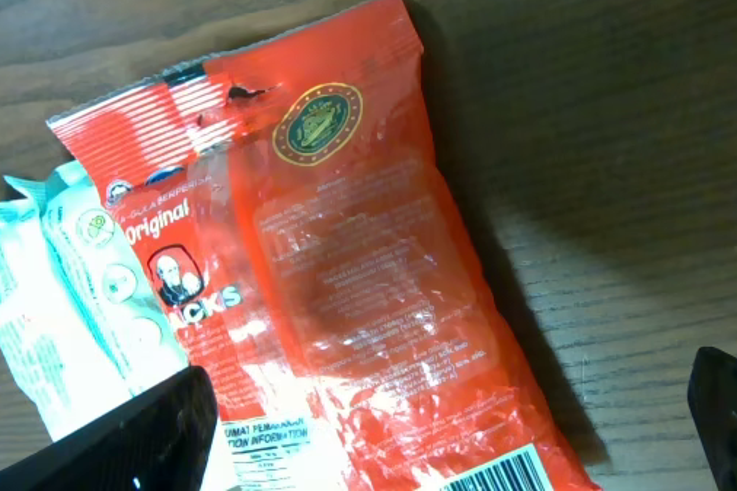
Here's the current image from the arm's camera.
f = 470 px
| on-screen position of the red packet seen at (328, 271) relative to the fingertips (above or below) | above |
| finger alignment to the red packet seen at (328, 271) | 3.0 cm left and 0.8 cm up |
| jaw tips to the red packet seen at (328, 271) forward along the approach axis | 3.8 cm |
